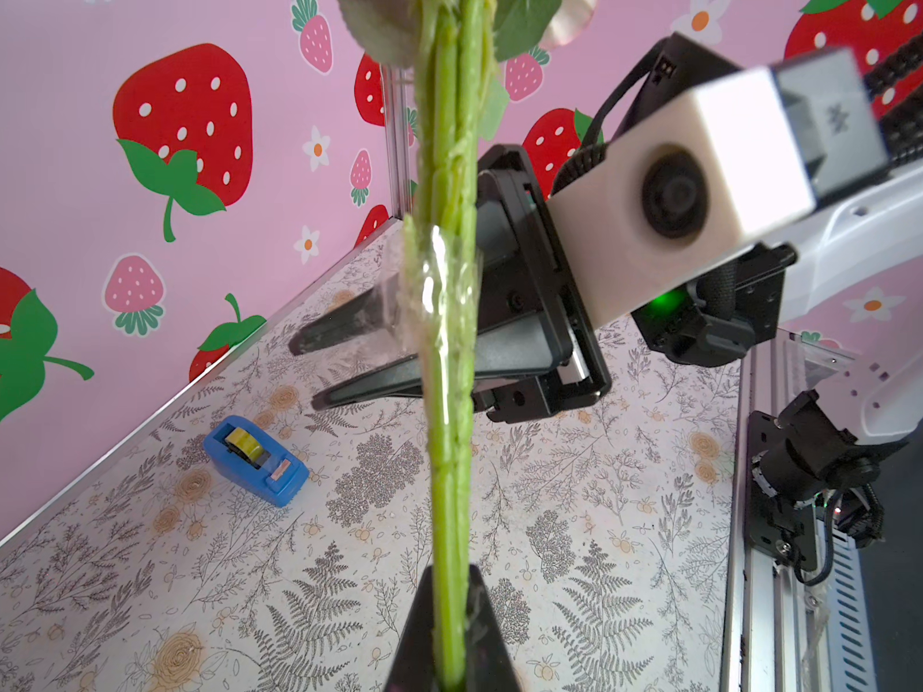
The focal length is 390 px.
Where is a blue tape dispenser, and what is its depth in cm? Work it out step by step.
Location: (251, 457)
Opposite edges: (213, 429), (295, 493)
Size in the image = √((295 − 213)² + (493 − 429)²) = 104 px
True size ≈ 12.7 cm
Depth = focal length × true size ÷ size in the image = 390 × 12.7 ÷ 104 = 47.6 cm
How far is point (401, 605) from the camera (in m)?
0.399
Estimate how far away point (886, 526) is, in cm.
45.9
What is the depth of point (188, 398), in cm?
55.2
